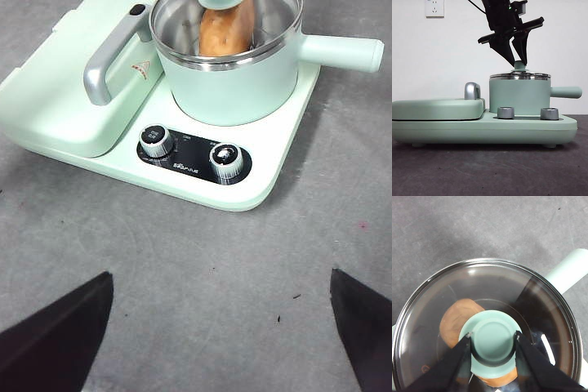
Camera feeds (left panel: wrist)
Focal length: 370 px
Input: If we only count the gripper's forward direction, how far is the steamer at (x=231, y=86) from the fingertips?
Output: 27.4 cm.
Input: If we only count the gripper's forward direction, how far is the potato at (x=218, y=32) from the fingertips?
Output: 31.1 cm.
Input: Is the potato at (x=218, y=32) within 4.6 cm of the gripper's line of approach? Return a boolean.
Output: False
